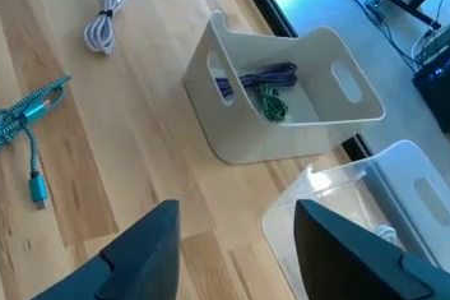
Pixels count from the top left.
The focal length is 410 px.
Lining my fingers up with the white bin at pixel (x=333, y=101) takes a sideways move of 14.6 centimeters to the right.
The along-axis distance from the fingertips to the white bin at pixel (x=333, y=101) works out to 39.7 centimeters.
